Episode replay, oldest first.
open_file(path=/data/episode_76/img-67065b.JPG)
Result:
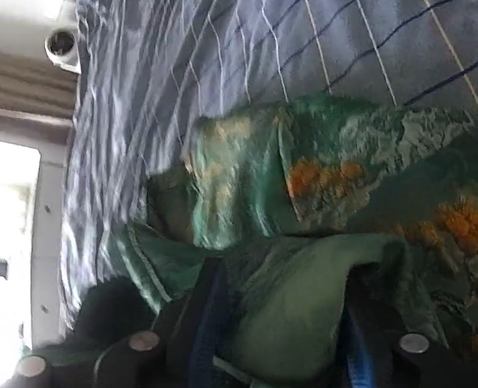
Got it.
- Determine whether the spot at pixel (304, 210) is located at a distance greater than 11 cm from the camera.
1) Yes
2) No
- 1)
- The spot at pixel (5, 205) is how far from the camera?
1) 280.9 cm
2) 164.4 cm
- 1)
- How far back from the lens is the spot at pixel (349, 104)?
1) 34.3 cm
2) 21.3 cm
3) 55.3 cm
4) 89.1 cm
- 2)
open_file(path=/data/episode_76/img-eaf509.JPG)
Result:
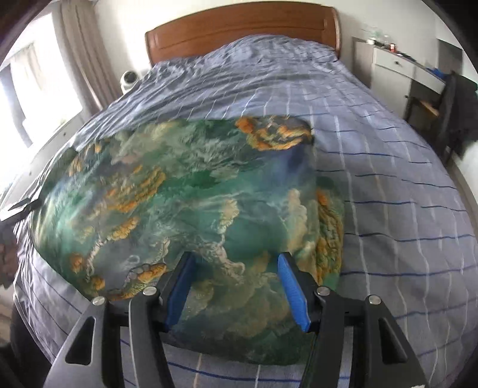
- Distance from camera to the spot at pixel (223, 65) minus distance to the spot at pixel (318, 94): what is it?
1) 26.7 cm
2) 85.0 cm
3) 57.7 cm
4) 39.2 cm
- 3)
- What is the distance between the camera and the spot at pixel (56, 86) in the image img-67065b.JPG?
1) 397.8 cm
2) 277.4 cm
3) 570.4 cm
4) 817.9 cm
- 2)
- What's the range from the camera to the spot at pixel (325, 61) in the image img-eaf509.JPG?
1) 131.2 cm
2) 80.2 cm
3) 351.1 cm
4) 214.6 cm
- 2)
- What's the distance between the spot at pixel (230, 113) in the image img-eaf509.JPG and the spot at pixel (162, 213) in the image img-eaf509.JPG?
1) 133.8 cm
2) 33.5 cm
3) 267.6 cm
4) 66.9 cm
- 2)
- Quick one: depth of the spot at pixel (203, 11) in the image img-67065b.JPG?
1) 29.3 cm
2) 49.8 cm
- 2)
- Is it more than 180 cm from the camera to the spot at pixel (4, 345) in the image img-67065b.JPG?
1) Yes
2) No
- 1)
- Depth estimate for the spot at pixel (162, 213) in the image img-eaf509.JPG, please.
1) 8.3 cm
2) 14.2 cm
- 2)
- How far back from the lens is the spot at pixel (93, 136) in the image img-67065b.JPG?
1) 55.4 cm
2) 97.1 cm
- 2)
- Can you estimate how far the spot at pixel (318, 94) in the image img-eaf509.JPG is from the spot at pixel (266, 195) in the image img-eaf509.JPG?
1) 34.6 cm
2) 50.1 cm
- 2)
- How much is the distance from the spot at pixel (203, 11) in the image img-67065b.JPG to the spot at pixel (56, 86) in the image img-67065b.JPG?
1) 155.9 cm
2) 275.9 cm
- 2)
